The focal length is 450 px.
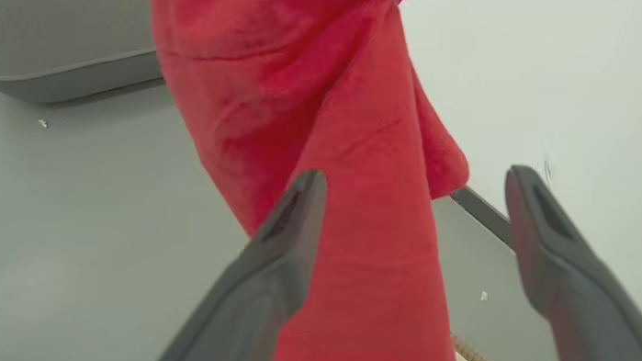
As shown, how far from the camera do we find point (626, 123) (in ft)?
1.59

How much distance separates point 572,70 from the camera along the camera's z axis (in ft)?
1.71

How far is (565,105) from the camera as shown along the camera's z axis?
0.55 metres

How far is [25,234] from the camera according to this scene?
573mm

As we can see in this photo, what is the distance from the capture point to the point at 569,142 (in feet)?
1.85

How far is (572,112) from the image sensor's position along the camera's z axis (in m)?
0.55

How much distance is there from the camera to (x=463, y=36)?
0.59m

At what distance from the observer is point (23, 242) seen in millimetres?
566

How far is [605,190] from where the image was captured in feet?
1.75

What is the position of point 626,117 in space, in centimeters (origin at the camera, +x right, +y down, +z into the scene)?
(35.5, -7.4, 48.3)
